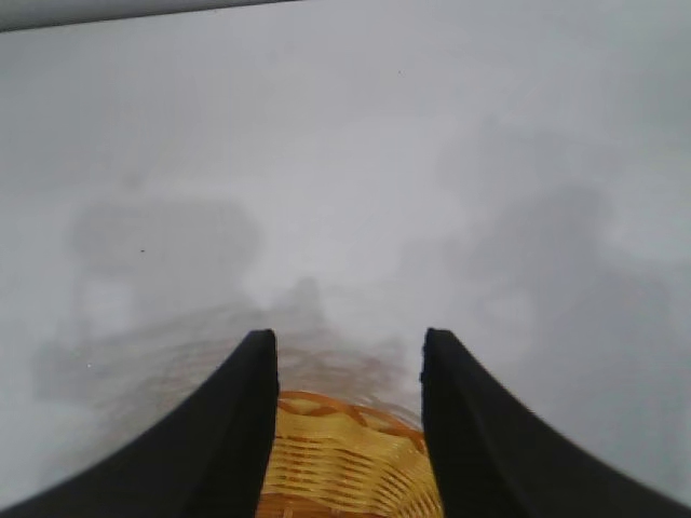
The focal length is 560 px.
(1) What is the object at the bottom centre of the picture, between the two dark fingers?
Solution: A woven basket
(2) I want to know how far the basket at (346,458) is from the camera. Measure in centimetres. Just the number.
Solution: 25.8
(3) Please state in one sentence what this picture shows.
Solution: The picture shows two dark gripper fingers above a pale, smooth surface, with part of a yellow-brown woven basket visible between them.
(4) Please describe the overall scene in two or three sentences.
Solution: A pale grey-white surface fills most of the view, marked by soft shadows and a few small dark specks. Two blurred black gripper fingers extend upward from the lower edge. Between them, a woven yellow-brown container is partly visible and is cut off by the bottom of the frame.
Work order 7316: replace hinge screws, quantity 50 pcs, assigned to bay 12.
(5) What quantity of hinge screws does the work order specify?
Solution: 50 pcs
